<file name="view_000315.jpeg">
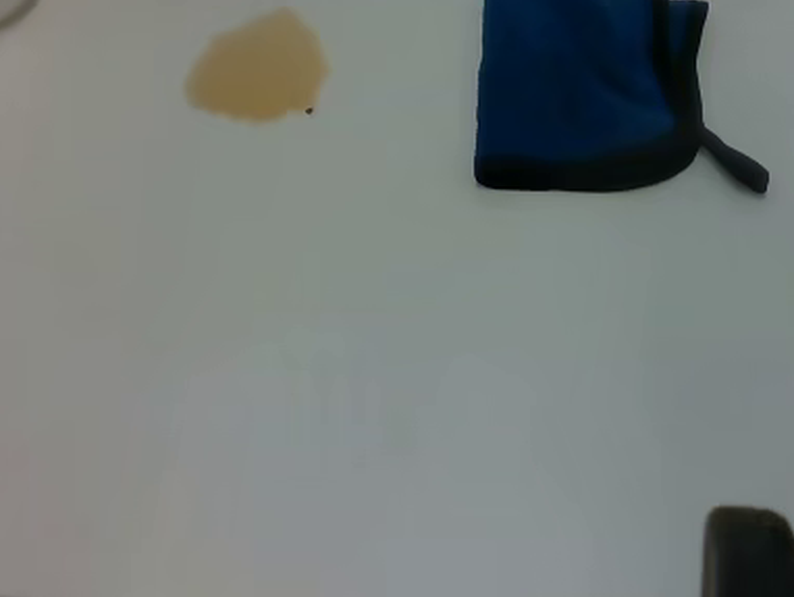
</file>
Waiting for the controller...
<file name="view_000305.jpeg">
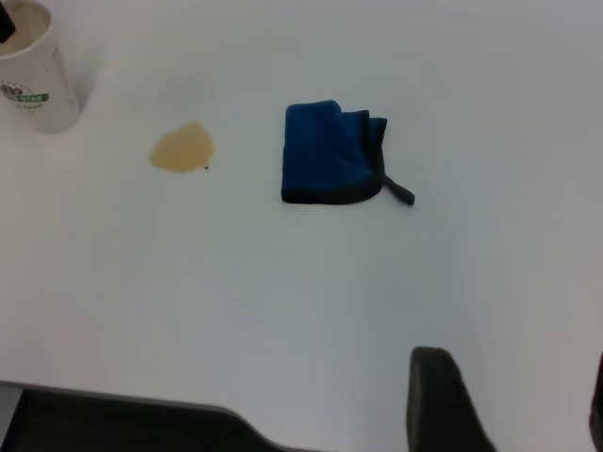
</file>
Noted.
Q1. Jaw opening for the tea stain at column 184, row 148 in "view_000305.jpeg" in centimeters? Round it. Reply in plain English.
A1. The estimated width of the tea stain at column 184, row 148 in "view_000305.jpeg" is 7 centimeters.

